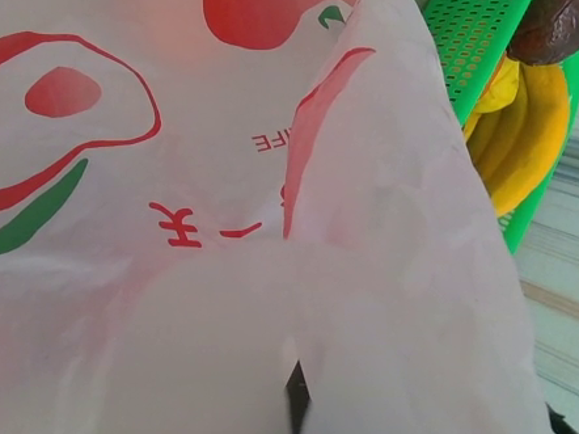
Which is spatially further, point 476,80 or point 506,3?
point 506,3

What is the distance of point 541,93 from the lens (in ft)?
1.510

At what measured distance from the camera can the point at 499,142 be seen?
0.488m

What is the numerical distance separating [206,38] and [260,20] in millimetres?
31

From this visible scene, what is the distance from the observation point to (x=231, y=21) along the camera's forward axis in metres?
0.261

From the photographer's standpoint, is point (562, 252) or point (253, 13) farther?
point (562, 252)

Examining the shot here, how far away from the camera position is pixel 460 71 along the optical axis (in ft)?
1.110

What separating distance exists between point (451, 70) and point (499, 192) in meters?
0.155

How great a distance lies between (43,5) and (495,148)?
409mm

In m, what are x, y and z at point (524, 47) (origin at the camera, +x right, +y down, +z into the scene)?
(0.183, -0.131, 0.380)

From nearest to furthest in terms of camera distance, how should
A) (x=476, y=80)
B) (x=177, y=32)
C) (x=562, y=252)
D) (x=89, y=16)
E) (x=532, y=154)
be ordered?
(x=89, y=16)
(x=177, y=32)
(x=476, y=80)
(x=532, y=154)
(x=562, y=252)

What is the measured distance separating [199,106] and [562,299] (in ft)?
2.517

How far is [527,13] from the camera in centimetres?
36.8

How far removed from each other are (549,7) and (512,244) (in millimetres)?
241

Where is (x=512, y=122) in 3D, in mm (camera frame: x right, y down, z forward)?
(219, -92, 485)

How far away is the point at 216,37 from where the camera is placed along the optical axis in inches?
10.18

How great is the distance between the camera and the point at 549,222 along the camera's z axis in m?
0.871

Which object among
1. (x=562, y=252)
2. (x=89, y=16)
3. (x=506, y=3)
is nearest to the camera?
(x=89, y=16)

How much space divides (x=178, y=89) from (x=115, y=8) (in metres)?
0.045

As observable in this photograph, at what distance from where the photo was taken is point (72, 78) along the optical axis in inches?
8.83

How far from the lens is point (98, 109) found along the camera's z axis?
23.0 centimetres

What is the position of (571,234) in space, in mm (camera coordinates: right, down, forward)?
(483, 29, 846)

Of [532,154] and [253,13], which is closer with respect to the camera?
[253,13]
